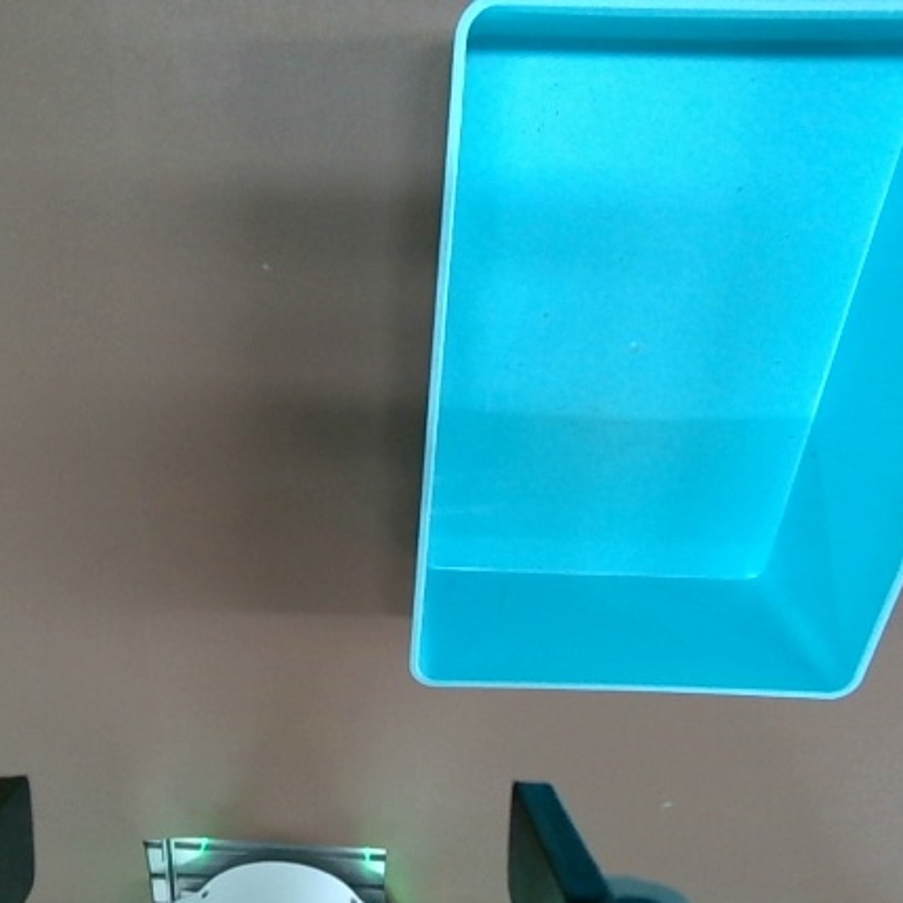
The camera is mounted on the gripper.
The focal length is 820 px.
Which way is the turquoise bin at pixel column 717, row 316, left or right of the gripper jaws?

Right.

Camera distance of the turquoise bin at pixel column 717, row 316?

Approximately 0.438 m.

